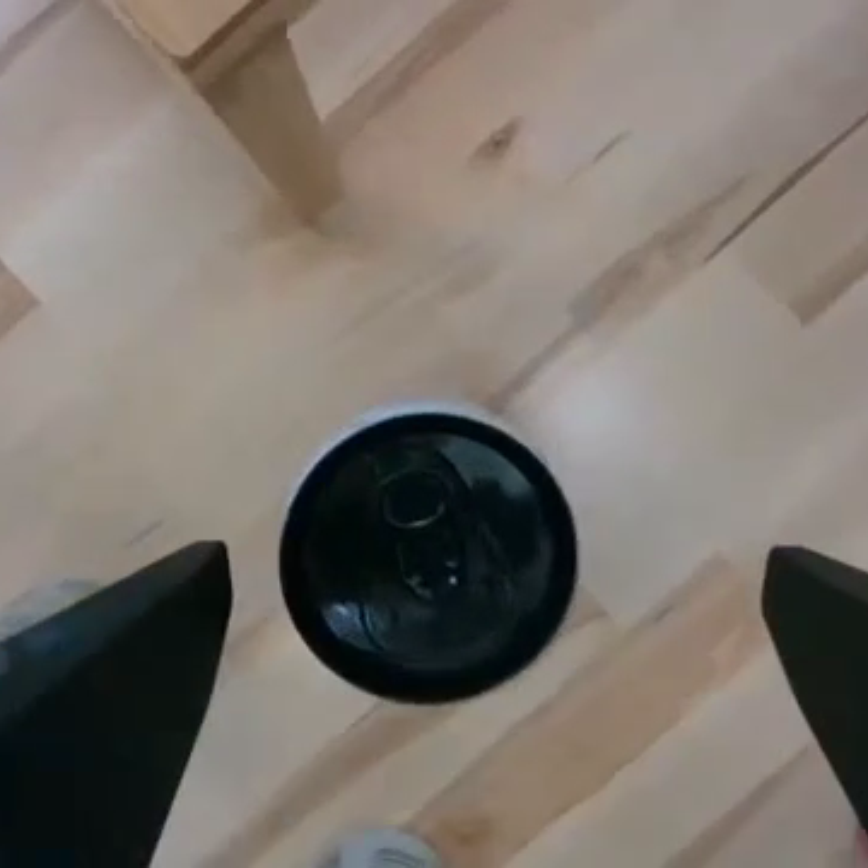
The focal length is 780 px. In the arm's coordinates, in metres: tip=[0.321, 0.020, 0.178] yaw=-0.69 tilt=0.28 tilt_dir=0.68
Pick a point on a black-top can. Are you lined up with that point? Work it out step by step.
Black-top can: pixel (427, 555)
Spot straight below the gripper: (476, 533)
Offset right in the image ≈ -0.009 m
Offset up in the image ≈ -0.003 m
Image right, in the arm's axes = (cos(yaw), sin(yaw)) = (cos(-0.69), sin(-0.69)) = (0.771, -0.637)
Image up, in the arm's axes = (-sin(yaw), cos(yaw)) = (0.637, 0.771)
Move = offset right × image right + offset up × image up = -0.009 × (0.771, -0.637) + (-0.003) × (0.637, 0.771) = (-0.009, 0.003) m
Target = tip + move = (0.321, 0.020) + (-0.009, 0.003) = (0.312, 0.023) m
Distance to move = √((-0.009)² + 0.003²) = 0.009 m
Lined up (within 0.02 m)? 0.009 < 0.02, so yes
